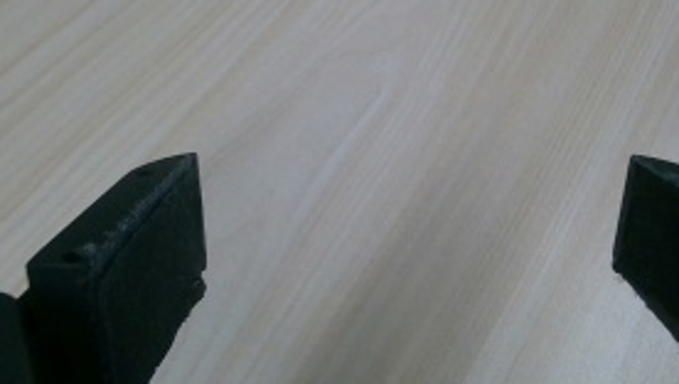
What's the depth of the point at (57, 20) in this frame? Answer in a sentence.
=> The z-distance from the camera to the point at (57, 20) is 24 cm.
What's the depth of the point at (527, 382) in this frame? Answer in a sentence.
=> As far as I can tell, the point at (527, 382) is 18 cm from the camera.
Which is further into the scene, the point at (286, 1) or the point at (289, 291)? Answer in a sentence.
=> Of the pair the point at (286, 1) and the point at (289, 291), the one farther out is the point at (286, 1).
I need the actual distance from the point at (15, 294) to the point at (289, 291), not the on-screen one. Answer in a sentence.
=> The actual distance between the point at (15, 294) and the point at (289, 291) is close to 10 cm.
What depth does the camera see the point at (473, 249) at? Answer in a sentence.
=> In this image, the depth of the point at (473, 249) is roughly 19 cm.
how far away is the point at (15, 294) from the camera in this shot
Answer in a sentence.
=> As far as I can tell, the point at (15, 294) is 19 cm from the camera.
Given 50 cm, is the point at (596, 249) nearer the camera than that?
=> yes
